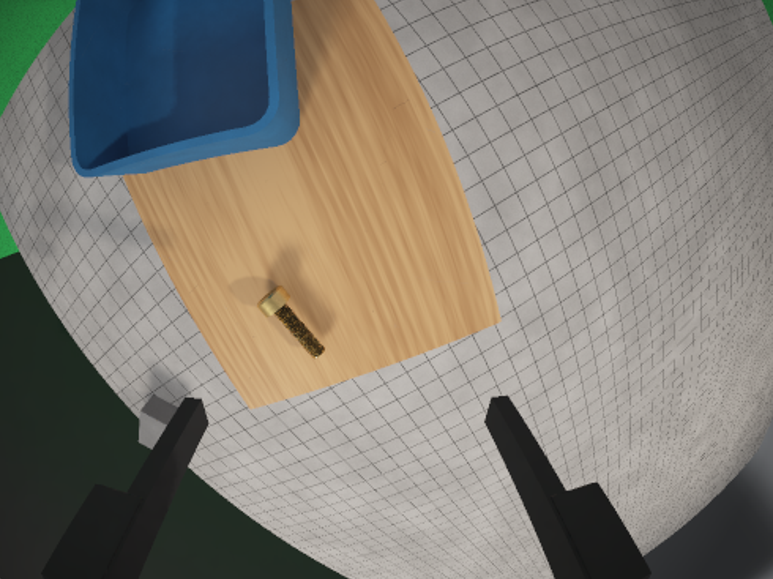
Prompt: I need the approach-axis distance from the fingertips to the point at (338,63). Measure in centimetres. Number only.
Response: 13.1

Prompt: What distance lies between the block and the tips of the gripper? Measure in centimetres. Number only.
Response: 23.6

Prompt: From where the fingers are now, what move reaches the bin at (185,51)? Give all three directions. Measure in centimetres. Number only. Positive means right and down and forward.
Response: -11.5, -18.2, 13.2

Prompt: my fingertips and the bolt, less than 9 cm apart?
Response: no

Prompt: What's the forward offset of the point at (317,264) from the fingertips along the tool axis? Measure in centimetres. Number only.
Response: 13.2

